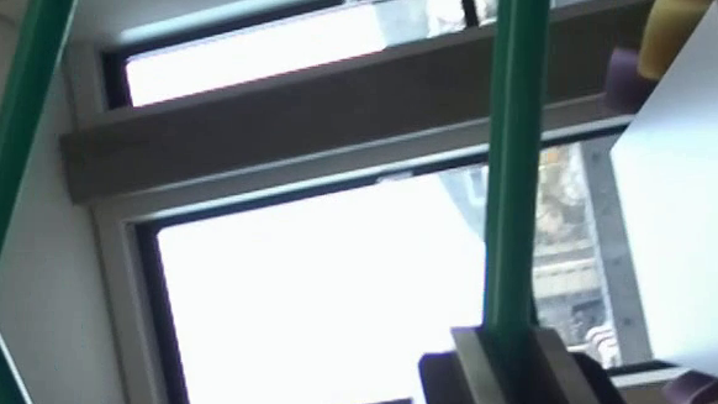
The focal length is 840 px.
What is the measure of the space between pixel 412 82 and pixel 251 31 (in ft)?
3.229

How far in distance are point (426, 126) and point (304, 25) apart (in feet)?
3.089

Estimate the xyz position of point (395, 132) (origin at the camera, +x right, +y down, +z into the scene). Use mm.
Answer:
(141, -267, 3364)

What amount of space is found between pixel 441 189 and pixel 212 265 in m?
1.083

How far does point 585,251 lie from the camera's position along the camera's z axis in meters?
3.611

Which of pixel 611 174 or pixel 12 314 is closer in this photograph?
pixel 12 314

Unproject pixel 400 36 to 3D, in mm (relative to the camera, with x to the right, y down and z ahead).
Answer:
(183, -736, 3888)

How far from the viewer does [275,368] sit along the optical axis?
373.0 centimetres

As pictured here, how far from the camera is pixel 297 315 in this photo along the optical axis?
147.25 inches

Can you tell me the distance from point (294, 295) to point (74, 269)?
3.107 ft

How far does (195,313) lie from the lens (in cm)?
381.0

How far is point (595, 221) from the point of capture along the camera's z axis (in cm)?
361.6

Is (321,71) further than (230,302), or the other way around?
(230,302)

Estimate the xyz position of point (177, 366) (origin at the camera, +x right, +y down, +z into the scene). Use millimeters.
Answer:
(-829, 748, 3771)

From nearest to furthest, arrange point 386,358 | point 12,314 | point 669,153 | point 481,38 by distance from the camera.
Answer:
point 669,153, point 12,314, point 481,38, point 386,358

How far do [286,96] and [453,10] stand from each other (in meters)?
0.918

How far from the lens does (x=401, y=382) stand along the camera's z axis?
3.643 meters

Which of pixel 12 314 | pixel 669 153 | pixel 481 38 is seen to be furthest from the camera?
pixel 481 38

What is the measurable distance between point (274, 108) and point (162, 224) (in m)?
0.836

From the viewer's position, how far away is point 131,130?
139.77 inches

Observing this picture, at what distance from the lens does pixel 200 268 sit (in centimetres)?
382.8

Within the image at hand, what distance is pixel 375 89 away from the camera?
3391mm

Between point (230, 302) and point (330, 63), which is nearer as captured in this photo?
point (330, 63)
